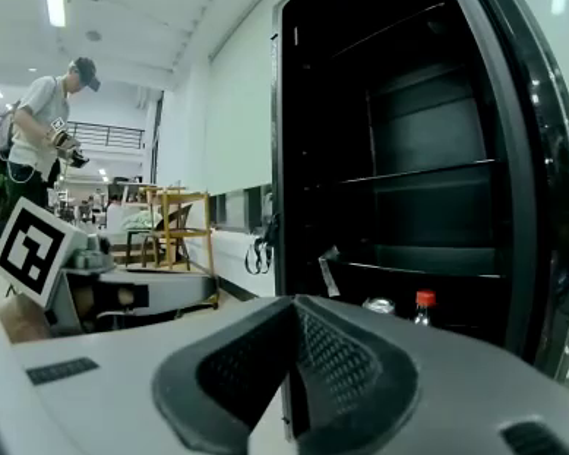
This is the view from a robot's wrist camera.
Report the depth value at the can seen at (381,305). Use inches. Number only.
14.7
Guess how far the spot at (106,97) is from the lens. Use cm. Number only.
494.0
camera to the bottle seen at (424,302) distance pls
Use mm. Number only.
287
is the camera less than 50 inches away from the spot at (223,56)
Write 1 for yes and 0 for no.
0
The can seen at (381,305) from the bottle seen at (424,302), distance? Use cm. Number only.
9.6
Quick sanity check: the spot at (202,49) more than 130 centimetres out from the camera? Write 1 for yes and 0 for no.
1
